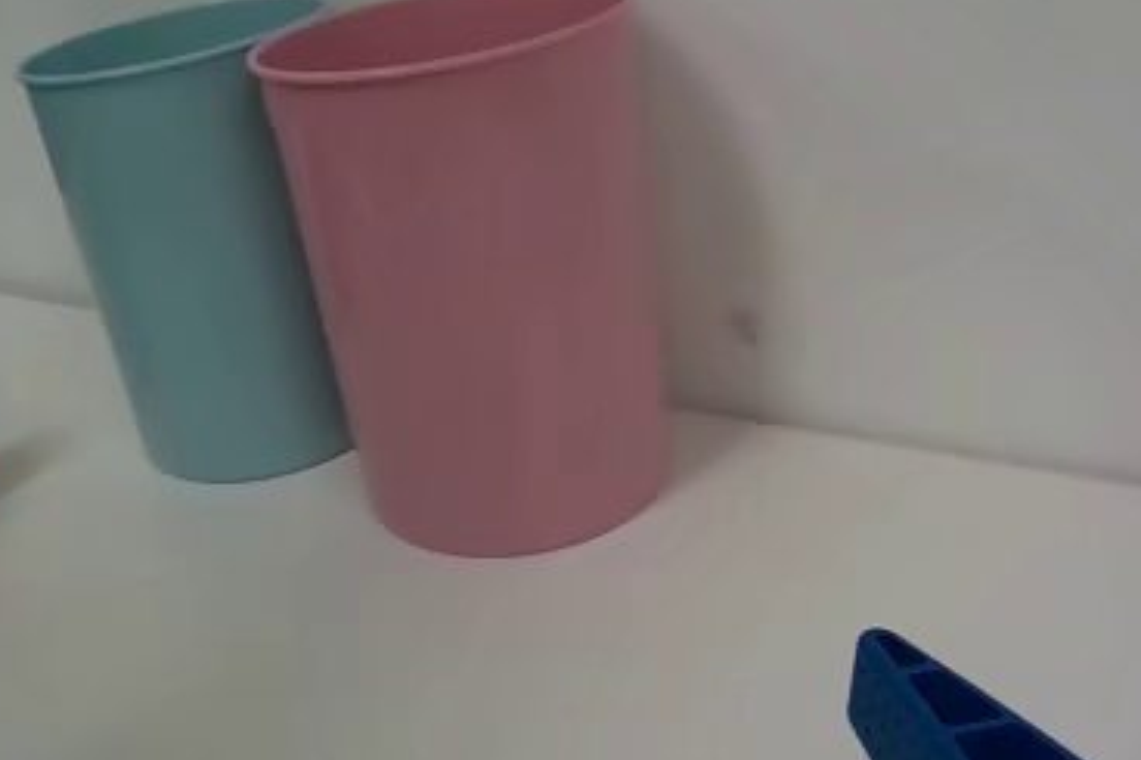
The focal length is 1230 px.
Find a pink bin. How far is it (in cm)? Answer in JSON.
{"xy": [472, 218], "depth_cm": 46.4}
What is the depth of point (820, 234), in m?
0.550
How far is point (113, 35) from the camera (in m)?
0.677
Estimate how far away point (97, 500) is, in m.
0.651
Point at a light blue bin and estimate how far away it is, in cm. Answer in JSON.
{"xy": [178, 206], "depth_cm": 56.6}
